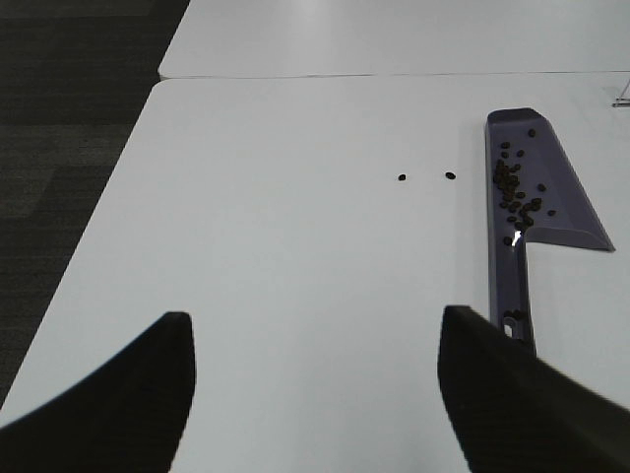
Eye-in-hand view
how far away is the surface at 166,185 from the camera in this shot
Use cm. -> around 58.4 centimeters
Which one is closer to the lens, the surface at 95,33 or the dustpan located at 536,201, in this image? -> the dustpan located at 536,201
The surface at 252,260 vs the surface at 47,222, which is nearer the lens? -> the surface at 252,260
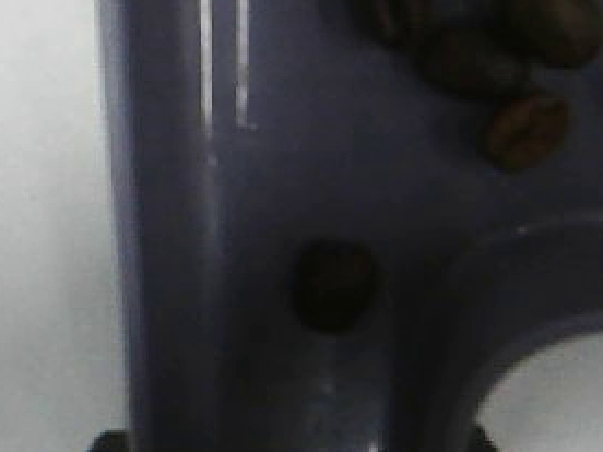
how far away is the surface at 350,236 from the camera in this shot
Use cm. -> around 13.2 centimeters
